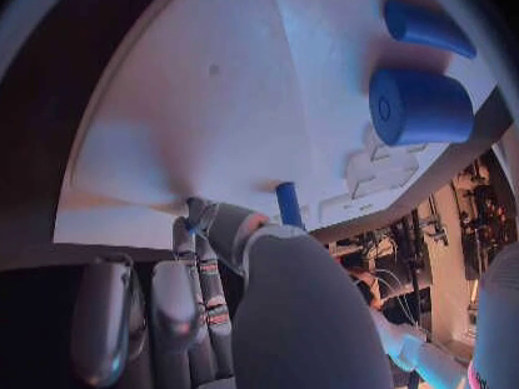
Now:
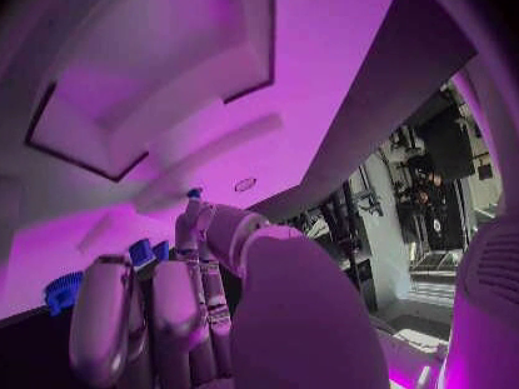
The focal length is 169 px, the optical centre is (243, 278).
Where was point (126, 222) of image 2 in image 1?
[310, 211]
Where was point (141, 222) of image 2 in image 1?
[314, 213]
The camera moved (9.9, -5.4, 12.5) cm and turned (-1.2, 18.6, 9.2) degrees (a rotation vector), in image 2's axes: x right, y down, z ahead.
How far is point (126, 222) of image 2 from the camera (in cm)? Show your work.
In image 1: (310, 211)
Lens distortion: too large to triangulate
Depth ≈ 11.2 cm
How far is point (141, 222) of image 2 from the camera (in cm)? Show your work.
In image 1: (314, 213)
Lens distortion: too large to triangulate
Depth ≈ 12.5 cm
